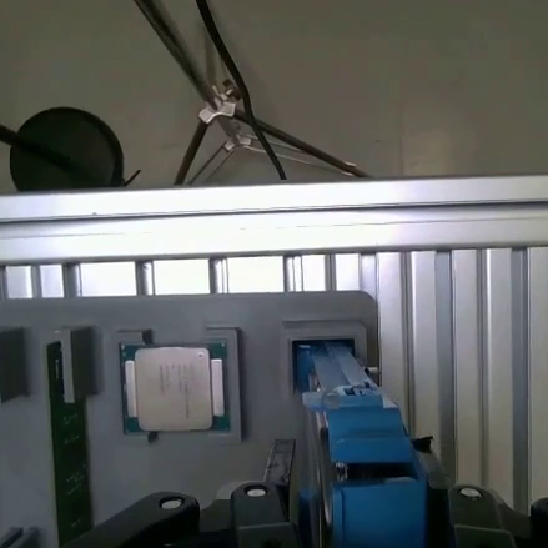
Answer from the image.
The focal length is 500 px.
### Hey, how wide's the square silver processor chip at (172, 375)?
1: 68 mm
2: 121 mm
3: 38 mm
3

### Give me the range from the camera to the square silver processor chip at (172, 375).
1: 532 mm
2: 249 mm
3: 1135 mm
2

